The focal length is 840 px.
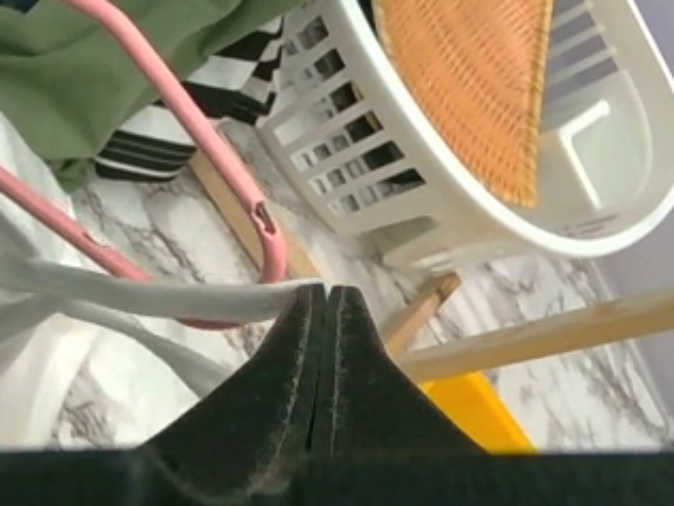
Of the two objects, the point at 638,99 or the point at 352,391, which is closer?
the point at 352,391

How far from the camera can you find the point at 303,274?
1.812 ft

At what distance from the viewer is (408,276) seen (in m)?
0.67

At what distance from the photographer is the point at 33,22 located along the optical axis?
43.9cm

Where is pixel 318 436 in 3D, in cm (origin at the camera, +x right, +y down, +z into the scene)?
(-0.2, 1.8, 8.5)

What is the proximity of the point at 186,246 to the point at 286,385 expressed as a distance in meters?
0.46

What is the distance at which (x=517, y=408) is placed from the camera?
27.74 inches

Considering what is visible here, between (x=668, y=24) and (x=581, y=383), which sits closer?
(x=668, y=24)

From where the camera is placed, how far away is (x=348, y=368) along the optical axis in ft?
0.34

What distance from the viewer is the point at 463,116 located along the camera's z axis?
65.4 centimetres

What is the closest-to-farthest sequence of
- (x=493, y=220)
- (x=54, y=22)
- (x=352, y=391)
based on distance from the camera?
(x=352, y=391) → (x=54, y=22) → (x=493, y=220)

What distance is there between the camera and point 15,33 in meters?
0.44

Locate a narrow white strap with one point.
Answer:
(167, 297)

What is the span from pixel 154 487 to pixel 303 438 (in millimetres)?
44

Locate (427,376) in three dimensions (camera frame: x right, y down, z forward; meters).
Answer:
(0.056, 0.075, 0.519)

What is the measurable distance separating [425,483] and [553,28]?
2.446ft

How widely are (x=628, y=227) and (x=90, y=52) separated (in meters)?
0.38

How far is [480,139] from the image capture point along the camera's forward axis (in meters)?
0.65
